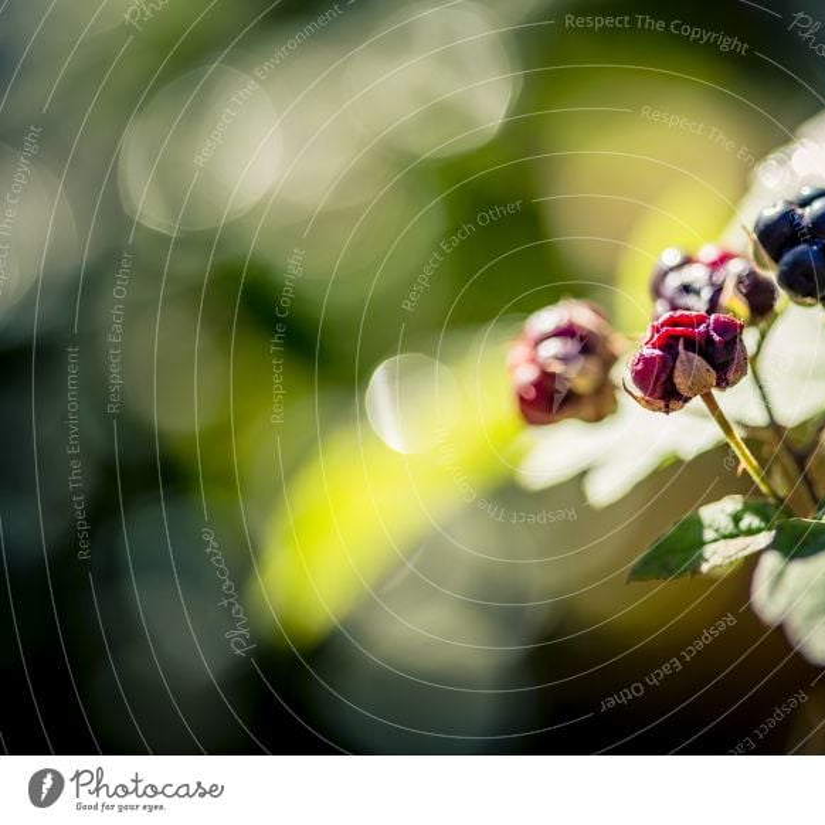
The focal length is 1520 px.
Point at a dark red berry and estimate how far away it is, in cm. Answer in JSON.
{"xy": [688, 359], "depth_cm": 15.2}
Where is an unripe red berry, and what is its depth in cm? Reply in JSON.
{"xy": [564, 365], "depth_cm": 18.2}
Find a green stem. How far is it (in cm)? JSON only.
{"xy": [783, 437], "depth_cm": 17.2}
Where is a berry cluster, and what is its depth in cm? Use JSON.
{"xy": [710, 284], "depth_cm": 16.4}
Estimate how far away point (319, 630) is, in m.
0.23
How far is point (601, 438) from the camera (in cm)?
19.8
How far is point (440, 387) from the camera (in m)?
0.24
